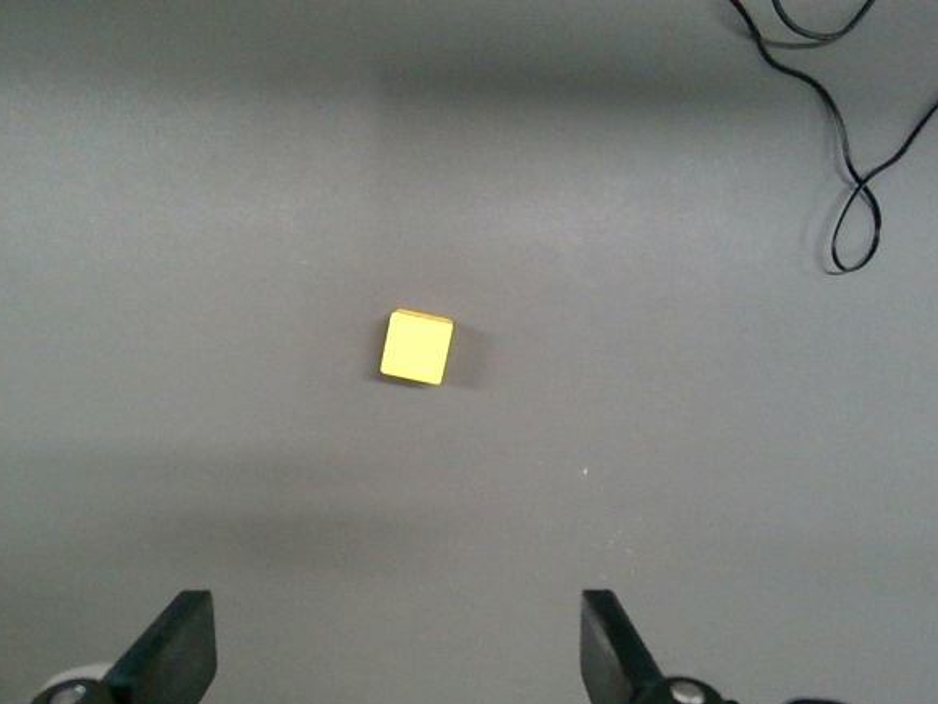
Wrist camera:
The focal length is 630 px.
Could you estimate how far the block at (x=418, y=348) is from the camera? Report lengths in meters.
0.502 m
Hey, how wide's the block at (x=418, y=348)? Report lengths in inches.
2.1 in
